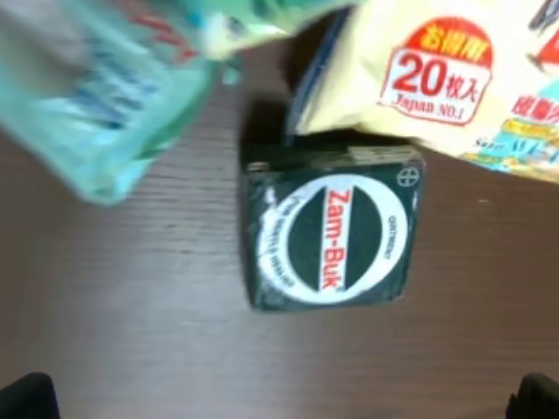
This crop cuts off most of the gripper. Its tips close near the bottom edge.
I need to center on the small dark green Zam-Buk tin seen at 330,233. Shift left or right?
right
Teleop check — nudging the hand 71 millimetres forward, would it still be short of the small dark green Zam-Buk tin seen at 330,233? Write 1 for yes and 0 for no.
1
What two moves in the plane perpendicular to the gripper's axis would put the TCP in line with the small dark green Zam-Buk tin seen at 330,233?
right 19 millimetres / down 21 millimetres
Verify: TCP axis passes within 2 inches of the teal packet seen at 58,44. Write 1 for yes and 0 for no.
0
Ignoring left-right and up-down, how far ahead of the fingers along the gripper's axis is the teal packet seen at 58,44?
roughly 79 millimetres
